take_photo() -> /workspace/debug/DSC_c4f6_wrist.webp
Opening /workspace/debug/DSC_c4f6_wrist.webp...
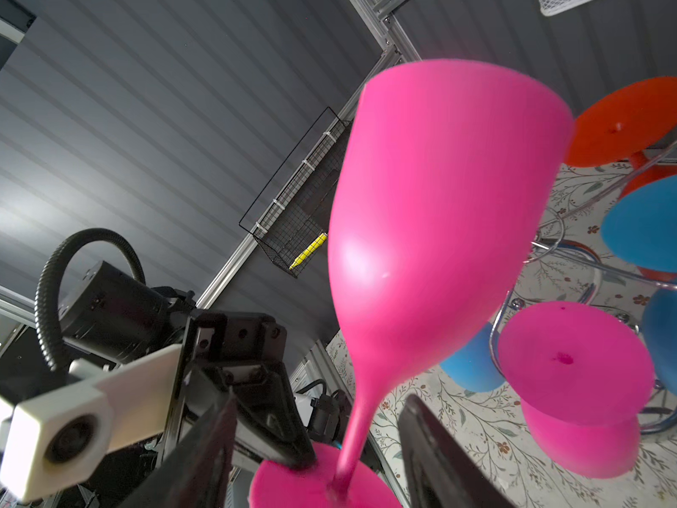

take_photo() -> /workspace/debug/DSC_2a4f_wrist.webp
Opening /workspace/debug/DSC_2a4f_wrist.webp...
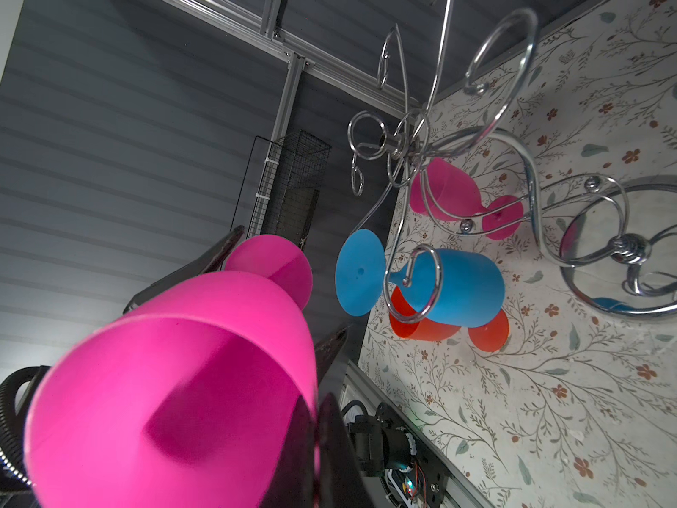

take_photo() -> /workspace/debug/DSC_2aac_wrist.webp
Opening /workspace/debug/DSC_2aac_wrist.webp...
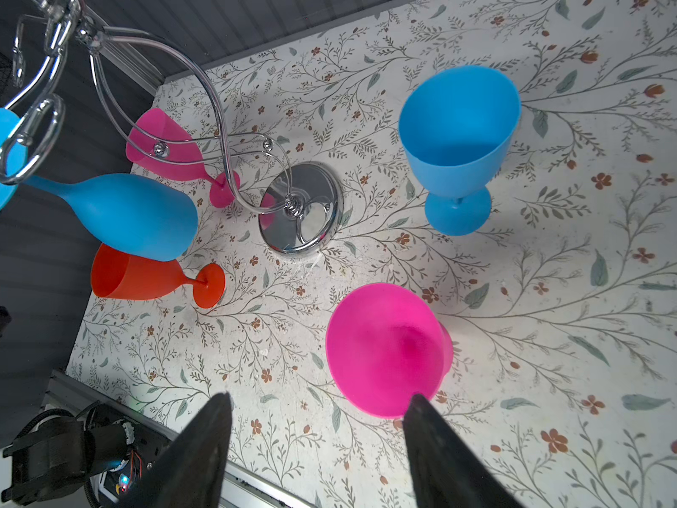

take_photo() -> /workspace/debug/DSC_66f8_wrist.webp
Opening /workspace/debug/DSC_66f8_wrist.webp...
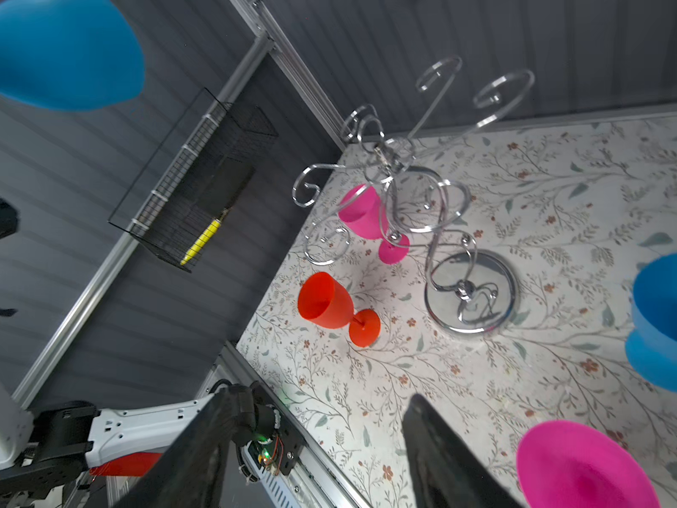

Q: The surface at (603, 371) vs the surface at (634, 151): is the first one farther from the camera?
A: no
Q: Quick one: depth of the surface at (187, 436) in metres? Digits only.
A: 0.072
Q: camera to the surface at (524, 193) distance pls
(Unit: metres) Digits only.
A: 0.539
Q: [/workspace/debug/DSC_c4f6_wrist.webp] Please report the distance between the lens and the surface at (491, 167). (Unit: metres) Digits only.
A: 0.085
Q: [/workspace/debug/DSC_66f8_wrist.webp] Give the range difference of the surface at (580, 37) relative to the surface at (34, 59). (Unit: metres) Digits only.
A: 0.280
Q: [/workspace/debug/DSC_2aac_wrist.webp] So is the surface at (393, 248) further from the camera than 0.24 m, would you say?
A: yes
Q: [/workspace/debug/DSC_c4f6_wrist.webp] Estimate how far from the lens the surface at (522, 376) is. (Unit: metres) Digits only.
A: 0.202
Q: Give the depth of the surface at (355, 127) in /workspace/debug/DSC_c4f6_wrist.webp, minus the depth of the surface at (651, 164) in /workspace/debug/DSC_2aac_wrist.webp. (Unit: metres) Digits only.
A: -0.197
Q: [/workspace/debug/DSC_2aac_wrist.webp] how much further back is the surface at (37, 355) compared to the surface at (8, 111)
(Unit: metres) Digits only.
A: 0.411
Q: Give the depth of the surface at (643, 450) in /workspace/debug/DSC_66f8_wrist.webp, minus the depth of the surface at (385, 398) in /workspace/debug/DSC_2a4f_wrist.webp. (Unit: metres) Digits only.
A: -0.354
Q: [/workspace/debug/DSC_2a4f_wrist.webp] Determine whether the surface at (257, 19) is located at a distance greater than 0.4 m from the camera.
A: yes
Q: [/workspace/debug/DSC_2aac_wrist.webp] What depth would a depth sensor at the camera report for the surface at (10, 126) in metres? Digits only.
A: 0.173
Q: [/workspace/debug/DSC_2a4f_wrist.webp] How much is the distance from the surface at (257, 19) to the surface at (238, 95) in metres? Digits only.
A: 0.169
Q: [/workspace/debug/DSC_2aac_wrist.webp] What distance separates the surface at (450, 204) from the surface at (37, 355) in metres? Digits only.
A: 0.875
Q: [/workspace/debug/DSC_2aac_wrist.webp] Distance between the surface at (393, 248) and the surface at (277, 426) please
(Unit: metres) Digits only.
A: 0.272
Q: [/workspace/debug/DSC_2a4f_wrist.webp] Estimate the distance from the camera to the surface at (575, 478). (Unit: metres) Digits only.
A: 0.350
